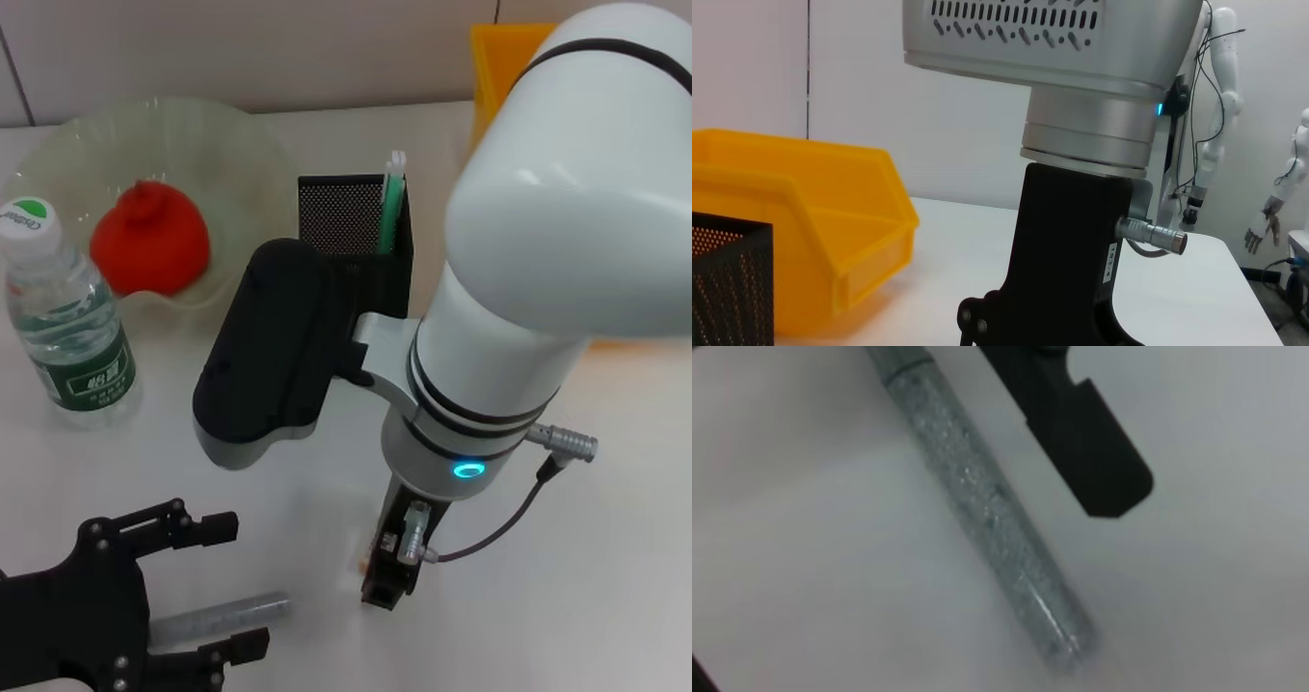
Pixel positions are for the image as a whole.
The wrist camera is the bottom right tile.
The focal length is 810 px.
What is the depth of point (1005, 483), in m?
0.197
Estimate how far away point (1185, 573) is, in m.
0.201
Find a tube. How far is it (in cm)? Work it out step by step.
Location: (967, 489)
Endpoints: (935, 475), (985, 445)
Size in the image = √((985 - 935)² + (475 - 445)²) = 58 px
True size ≈ 1.4 cm
Distance from the camera = focal length · true size / size in the image = 810 · 1.4 / 58 = 19.6 cm
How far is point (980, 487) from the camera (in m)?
0.191
